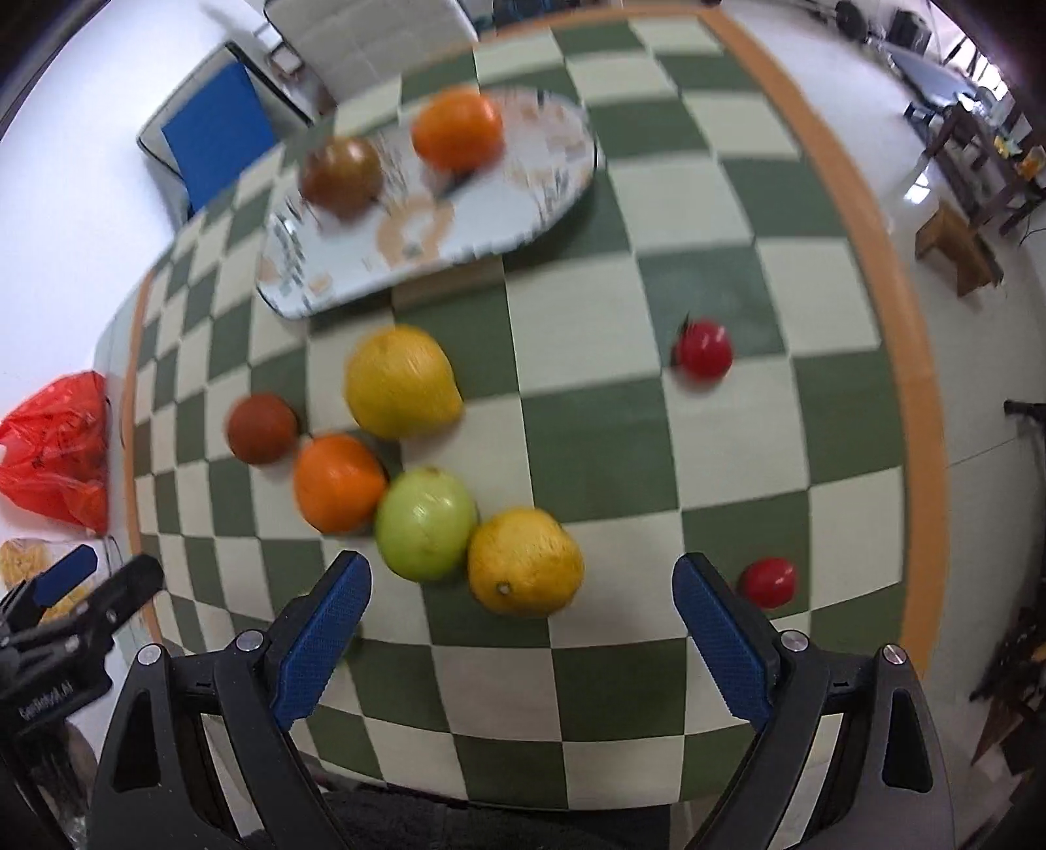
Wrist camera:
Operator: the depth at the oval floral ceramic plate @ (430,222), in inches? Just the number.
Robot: 9.5
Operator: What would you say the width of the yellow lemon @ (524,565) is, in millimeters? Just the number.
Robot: 54
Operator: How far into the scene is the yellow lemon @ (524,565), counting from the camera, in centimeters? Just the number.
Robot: 17.3
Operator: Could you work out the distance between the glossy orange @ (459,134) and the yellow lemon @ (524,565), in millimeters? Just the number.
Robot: 253
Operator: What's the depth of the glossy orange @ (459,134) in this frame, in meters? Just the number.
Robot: 0.197
